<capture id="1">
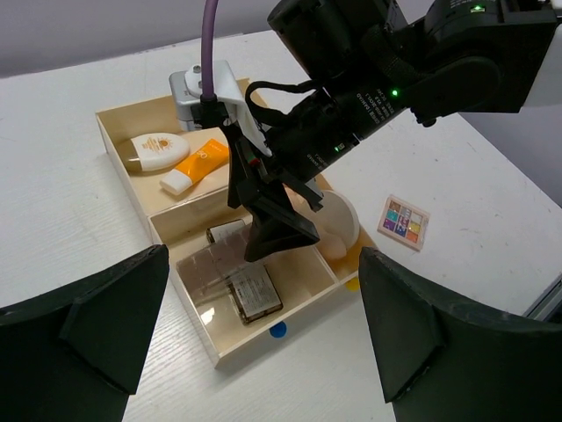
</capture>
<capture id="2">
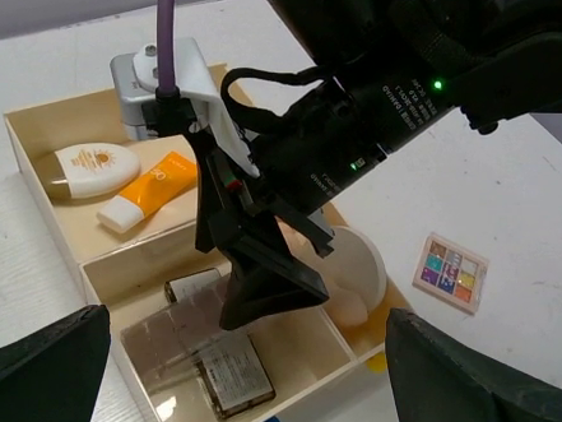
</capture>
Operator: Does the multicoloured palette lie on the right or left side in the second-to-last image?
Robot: right
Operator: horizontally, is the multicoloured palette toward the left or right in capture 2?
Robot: right
